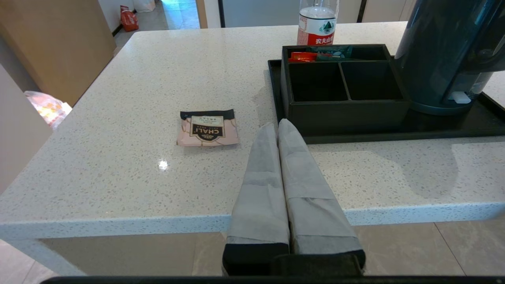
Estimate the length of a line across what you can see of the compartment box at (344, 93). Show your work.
Actual size ≈ 11.1 cm
Edges: (344, 60), (346, 133)
Size in the image = √((346 − 344)² + (133 − 60)²) = 73 px
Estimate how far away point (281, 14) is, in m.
1.574
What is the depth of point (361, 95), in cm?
41.0
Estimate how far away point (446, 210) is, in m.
0.303
